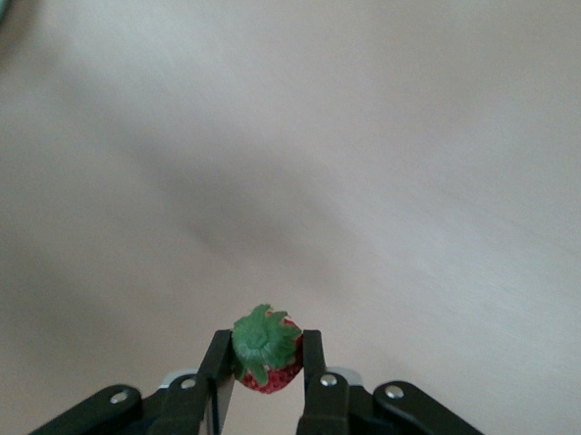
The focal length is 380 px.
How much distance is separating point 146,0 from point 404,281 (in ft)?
1.026

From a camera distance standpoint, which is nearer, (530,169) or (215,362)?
(215,362)

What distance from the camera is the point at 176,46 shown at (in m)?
0.311

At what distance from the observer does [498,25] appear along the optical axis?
280 millimetres

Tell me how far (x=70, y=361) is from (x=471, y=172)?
0.366 m

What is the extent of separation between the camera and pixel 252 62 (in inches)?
11.95

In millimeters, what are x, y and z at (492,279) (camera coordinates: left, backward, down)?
(-153, -287, 47)

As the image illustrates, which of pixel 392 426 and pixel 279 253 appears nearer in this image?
pixel 392 426

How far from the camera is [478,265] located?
0.288m

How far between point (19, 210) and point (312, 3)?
1.003 feet

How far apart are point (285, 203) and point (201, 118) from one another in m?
0.098

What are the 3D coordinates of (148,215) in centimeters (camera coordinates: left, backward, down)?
(11.9, -31.8, -0.2)

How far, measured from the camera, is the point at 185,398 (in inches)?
4.35

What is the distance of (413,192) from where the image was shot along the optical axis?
29.2 centimetres

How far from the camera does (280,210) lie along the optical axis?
30.5cm

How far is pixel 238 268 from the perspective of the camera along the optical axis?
310mm

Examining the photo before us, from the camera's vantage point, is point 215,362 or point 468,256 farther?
point 468,256
